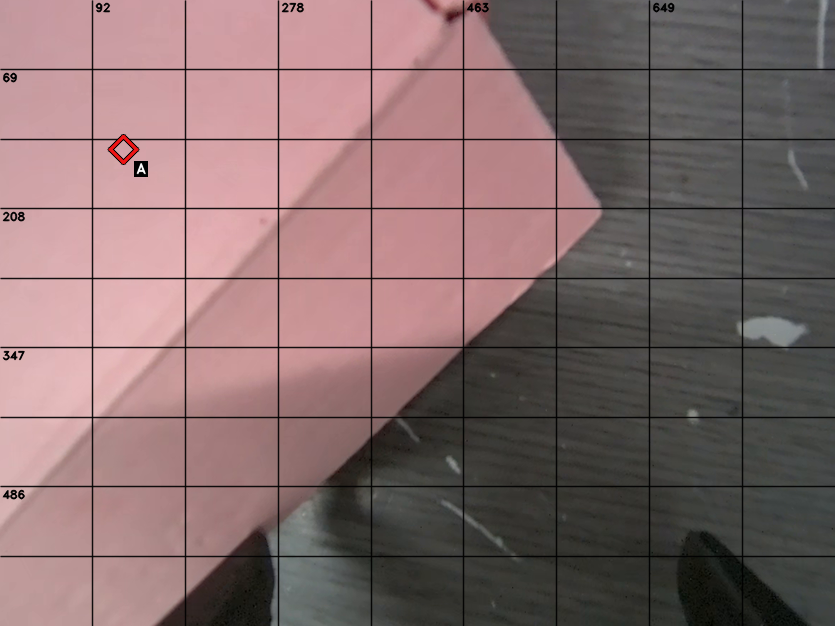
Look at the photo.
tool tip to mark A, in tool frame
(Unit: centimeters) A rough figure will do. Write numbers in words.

Left: four centimetres, up: eight centimetres, back: zero centimetres

